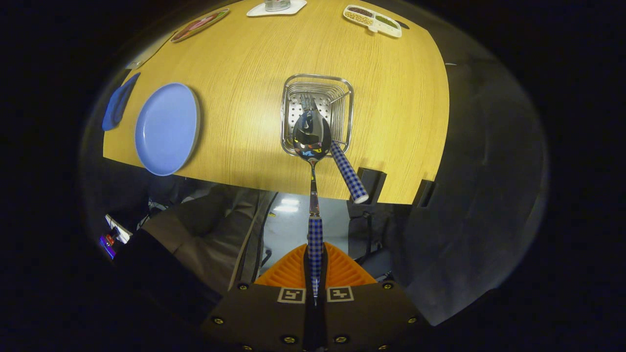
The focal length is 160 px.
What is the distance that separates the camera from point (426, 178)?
0.314 meters

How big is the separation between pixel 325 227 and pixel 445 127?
103.1 cm

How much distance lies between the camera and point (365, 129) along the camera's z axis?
261 mm

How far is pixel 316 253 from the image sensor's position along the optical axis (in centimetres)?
11.3

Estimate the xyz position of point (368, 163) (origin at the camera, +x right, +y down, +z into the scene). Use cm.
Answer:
(9.4, -4.1, 28.3)

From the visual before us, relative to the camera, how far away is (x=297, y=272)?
0.089m

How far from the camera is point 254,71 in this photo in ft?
0.651

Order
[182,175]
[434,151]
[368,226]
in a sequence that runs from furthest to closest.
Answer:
1. [368,226]
2. [434,151]
3. [182,175]

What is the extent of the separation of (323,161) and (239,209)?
402mm

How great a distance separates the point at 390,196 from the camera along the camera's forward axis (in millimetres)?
318

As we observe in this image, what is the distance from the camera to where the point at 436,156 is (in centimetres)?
29.7

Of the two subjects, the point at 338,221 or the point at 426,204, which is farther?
the point at 338,221

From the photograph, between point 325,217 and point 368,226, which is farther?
point 325,217

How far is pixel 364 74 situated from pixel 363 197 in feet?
0.884

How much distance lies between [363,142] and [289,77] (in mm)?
188

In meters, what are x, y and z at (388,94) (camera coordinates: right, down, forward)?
(0.136, -0.194, 0.240)

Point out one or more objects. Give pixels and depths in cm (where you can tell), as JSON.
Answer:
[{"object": "glass", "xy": [276, 7]}, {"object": "fork", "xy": [348, 174], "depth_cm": 13.4}, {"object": "blue plate", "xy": [166, 128]}, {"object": "patterned plate", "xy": [200, 23]}, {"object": "white divided tray", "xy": [372, 20]}, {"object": "dark blue cloth", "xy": [117, 102]}]

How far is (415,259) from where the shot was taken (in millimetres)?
371
